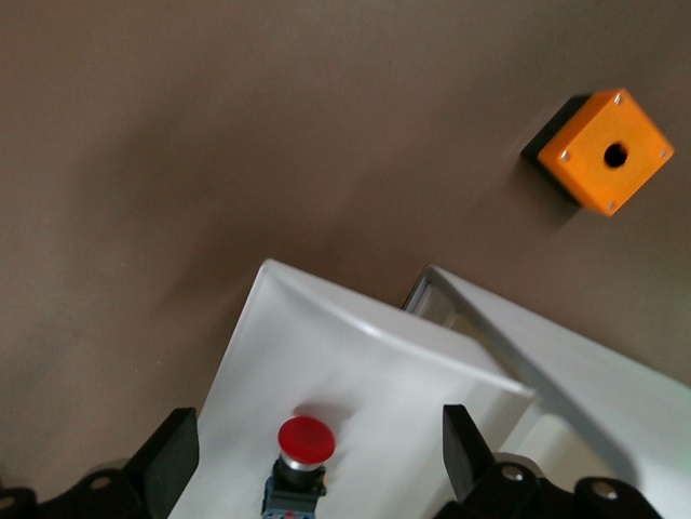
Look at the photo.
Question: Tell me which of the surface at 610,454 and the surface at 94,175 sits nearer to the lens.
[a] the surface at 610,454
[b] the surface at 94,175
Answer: a

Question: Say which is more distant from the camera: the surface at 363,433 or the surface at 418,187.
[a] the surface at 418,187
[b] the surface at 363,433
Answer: a

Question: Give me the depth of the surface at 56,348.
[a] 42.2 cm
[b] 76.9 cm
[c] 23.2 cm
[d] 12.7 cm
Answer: a

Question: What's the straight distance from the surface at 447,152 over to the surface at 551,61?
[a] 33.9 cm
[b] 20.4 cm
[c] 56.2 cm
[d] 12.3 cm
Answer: d

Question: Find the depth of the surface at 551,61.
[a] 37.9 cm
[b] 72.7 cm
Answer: a

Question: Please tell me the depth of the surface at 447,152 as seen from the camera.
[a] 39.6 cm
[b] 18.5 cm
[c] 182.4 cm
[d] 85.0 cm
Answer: a

